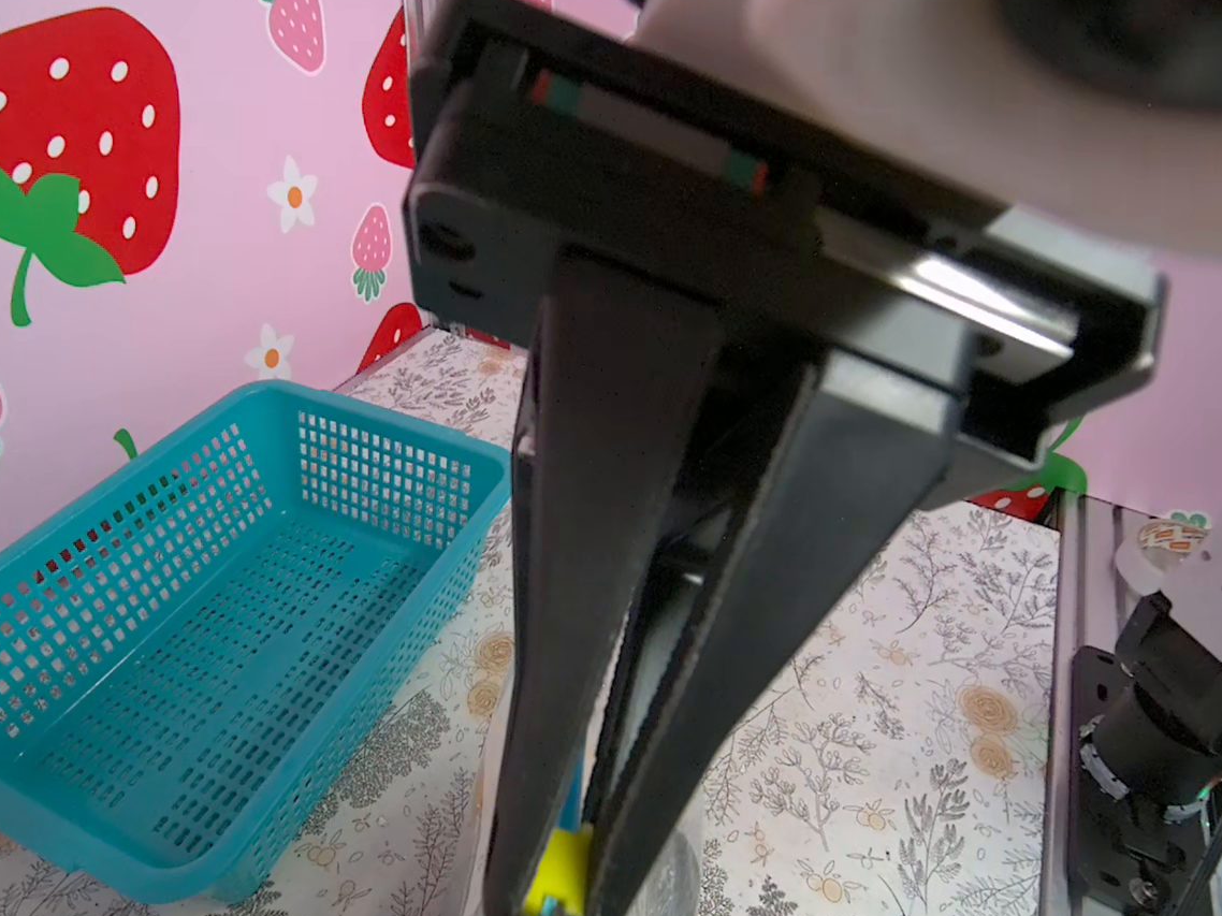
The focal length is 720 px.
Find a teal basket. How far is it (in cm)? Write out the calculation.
Location: (136, 694)
Opposite edges: (11, 836), (327, 393)
Size in pixels = √((327 − 11)² + (836 − 393)²) = 544 px
True size ≈ 36.0 cm
Depth = focal length × true size / size in pixels = 720 × 36.0 / 544 = 47.6 cm
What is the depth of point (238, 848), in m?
0.331
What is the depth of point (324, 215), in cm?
74.7
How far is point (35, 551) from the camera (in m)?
0.465
